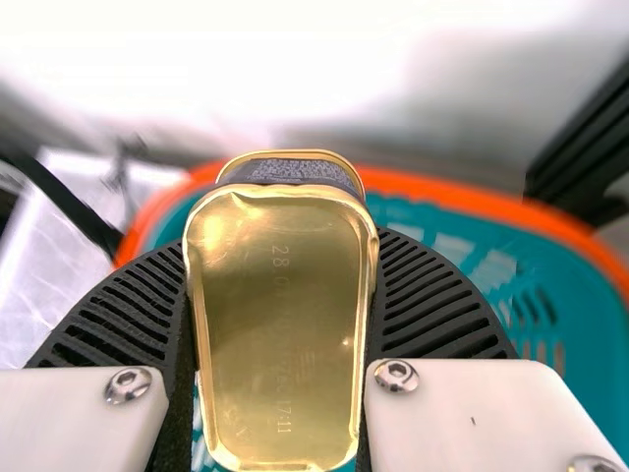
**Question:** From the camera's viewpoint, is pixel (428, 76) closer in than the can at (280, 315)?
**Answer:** No.

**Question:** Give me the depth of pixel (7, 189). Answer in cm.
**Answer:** About 48.8 centimeters.

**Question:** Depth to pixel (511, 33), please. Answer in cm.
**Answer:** About 23.2 centimeters.

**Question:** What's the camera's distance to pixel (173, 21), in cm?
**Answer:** I'd say 29.0 centimeters.

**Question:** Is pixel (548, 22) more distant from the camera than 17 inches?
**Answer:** No.

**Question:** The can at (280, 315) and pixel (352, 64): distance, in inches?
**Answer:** Somewhere around 9.6 inches.

